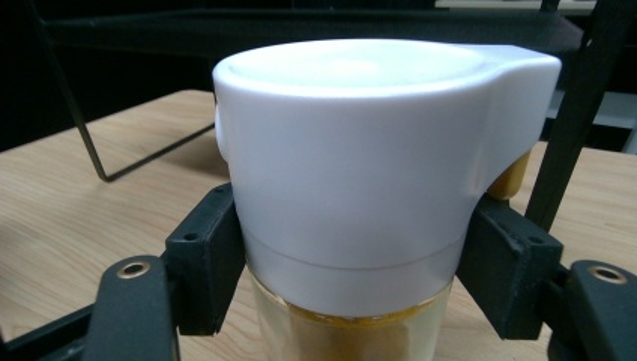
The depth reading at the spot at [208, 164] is 35.1cm.
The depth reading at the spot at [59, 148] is 40.4cm.
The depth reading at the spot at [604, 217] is 25.8cm.
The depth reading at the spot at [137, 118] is 49.5cm.
